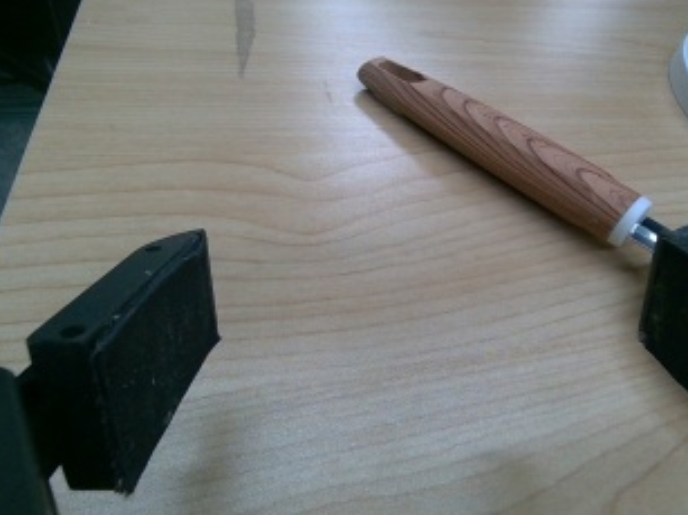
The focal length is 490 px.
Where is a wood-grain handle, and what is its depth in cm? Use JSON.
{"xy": [532, 162], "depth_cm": 16.4}
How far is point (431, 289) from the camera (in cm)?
14.4
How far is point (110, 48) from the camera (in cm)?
20.5
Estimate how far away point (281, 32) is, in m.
0.232
